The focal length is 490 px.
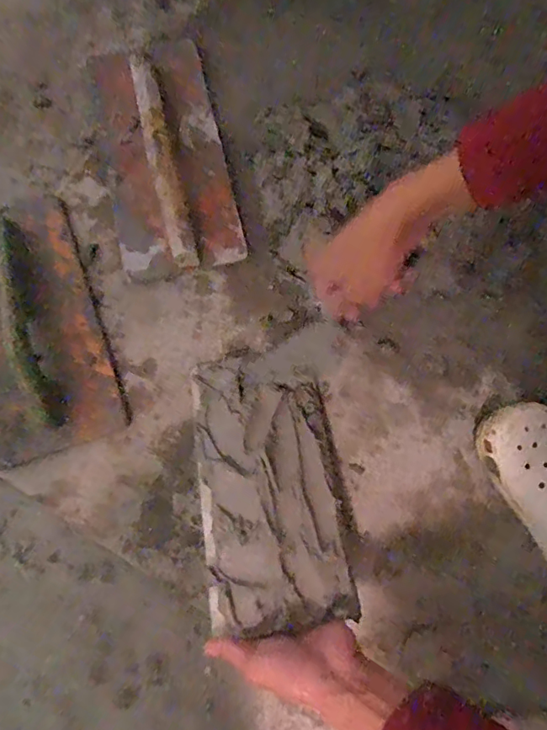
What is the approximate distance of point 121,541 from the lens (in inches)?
20.56

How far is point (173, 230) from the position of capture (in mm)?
549

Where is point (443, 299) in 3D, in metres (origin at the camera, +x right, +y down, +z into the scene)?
(0.195, -0.075, 0.563)

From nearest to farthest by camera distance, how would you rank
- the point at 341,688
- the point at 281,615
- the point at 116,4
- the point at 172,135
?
1. the point at 341,688
2. the point at 281,615
3. the point at 172,135
4. the point at 116,4

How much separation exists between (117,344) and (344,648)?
0.39m

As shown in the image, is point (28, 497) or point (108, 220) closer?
point (28, 497)

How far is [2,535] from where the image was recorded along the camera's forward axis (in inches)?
21.06

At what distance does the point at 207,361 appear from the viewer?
0.55 meters

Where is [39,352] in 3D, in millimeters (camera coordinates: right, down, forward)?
(-254, -14, 540)

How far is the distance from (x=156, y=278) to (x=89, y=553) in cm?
31.3

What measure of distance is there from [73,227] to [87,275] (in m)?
0.07

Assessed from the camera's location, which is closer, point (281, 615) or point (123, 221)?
point (281, 615)

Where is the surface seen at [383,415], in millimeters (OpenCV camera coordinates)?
(124, 57, 552)

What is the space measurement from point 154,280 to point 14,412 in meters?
0.21

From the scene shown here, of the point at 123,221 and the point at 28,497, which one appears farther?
the point at 123,221

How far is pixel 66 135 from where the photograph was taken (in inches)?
25.22

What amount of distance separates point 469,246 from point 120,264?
39.9 cm

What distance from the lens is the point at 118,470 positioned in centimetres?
53.7

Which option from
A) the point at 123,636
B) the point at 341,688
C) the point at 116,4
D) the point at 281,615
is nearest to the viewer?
the point at 341,688

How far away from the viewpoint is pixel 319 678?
0.37 meters

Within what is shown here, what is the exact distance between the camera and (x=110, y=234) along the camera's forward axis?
59.9 centimetres

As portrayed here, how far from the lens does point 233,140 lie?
59.2 centimetres

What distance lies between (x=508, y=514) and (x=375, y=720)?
0.26 meters
